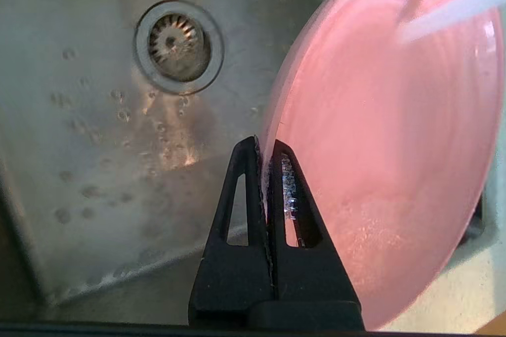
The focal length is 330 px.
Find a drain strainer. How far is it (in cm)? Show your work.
Location: (179, 46)
Endpoints: (179, 0), (179, 93)
Size in the image = 93 - 0 = 93 px
Physical size: about 11.6 cm
Depth = focal length * physical size / size in the image = 330 * 11.6 / 93 = 41.2 cm
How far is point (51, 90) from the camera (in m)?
0.367
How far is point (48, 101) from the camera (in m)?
0.367
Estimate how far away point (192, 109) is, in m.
0.434
